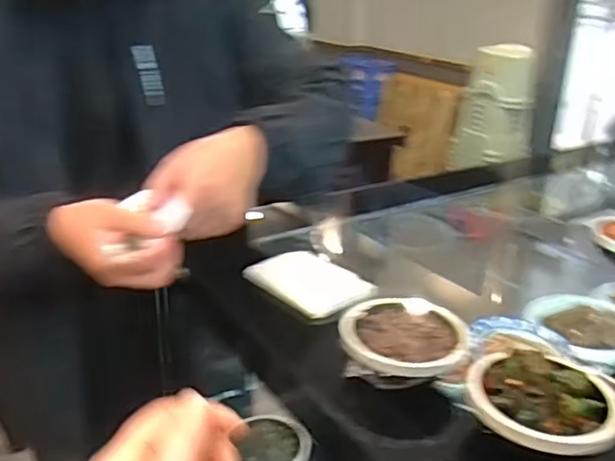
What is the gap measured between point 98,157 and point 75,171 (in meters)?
0.035

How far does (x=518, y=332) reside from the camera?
3.408 ft

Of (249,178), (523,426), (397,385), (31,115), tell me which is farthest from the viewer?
(31,115)

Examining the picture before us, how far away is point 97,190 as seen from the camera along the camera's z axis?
78.9 cm

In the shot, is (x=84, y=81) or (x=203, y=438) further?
(x=84, y=81)

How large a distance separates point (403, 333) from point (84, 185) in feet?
1.499

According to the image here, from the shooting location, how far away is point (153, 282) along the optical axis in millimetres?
618

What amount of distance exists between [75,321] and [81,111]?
27.6cm

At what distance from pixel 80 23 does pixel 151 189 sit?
28.6 cm

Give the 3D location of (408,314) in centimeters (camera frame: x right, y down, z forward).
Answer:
(9.7, 8.0, 58.5)

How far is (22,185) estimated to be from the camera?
0.742 metres

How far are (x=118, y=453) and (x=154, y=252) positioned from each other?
11.95 inches

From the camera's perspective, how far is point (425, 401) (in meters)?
0.550

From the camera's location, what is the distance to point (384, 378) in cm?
54.4

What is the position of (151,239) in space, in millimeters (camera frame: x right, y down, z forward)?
(-153, 8, 599)

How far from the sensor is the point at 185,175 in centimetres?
61.6

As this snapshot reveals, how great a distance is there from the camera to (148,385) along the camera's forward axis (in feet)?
2.797

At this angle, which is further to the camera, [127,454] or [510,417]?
[510,417]

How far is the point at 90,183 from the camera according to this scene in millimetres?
785

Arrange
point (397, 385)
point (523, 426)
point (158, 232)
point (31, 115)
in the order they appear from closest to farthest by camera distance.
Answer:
1. point (523, 426)
2. point (397, 385)
3. point (158, 232)
4. point (31, 115)

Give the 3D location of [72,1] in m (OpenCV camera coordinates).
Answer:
(-0.288, -0.281, 0.750)

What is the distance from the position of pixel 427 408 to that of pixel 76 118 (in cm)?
54.9

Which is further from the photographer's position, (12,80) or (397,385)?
(12,80)
